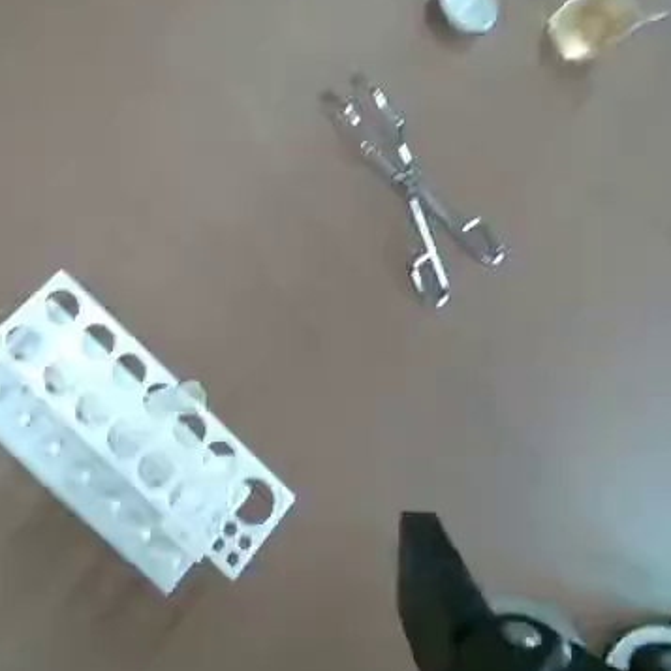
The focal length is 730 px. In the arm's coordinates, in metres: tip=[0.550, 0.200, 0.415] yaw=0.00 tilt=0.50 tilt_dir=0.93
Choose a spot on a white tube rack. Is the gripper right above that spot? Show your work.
White tube rack: at (121, 453)
Spot straight below the gripper: (51, 496)
Error right in the image ~ 0.035 m
Error up in the image ~ 0.028 m
Image right, in the arm's axes = (cos(yaw), sin(yaw)) = (cos(0.00), sin(0.00)) = (1.000, 0.000)
Image up, in the arm's axes = (-sin(yaw), cos(yaw)) = (0.000, 1.000)
Move = error right * image right + error up * image up = 0.035 * (1.000, 0.000) + 0.028 * (0.000, 1.000) = (0.035, 0.028) m
New position = tip + move = (0.550, 0.200) + (0.035, 0.028) = (0.585, 0.228) m
Distance to move = sqrt(0.035**2 + 0.028**2) = 0.045 m
Lined up (within 0.02 m)? 0.045 >= 0.02, so no
